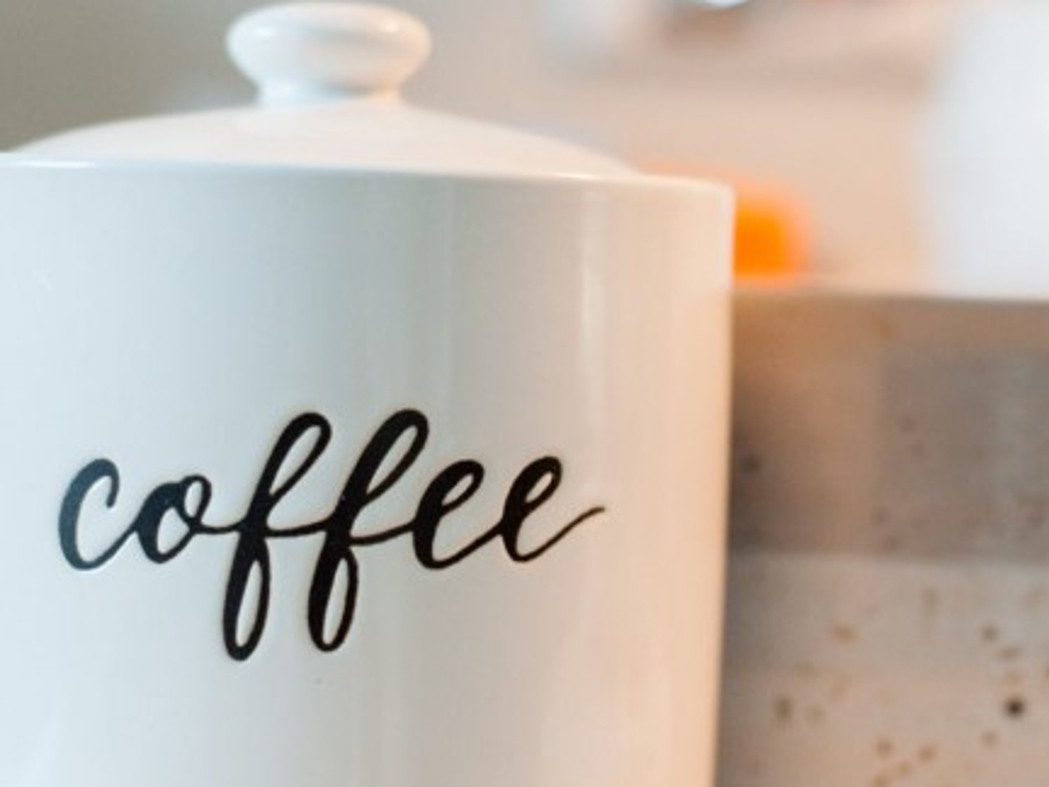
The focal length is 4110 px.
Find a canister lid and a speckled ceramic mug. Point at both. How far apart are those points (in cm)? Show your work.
Canister lid: pixel (333, 108), depth ≈ 52.7 cm
Speckled ceramic mug: pixel (1011, 647), depth ≈ 56.6 cm
Gap across the image ≈ 11.4 cm
Depth gap = 56.6 − 52.7 = 3.9 cm
Straight-line distance = √(gap across the image² + depth gap²) = √(11.4² + 3.9²) = 12.0 cm
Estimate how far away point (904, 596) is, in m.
0.567
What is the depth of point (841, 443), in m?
0.569
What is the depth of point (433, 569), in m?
0.508
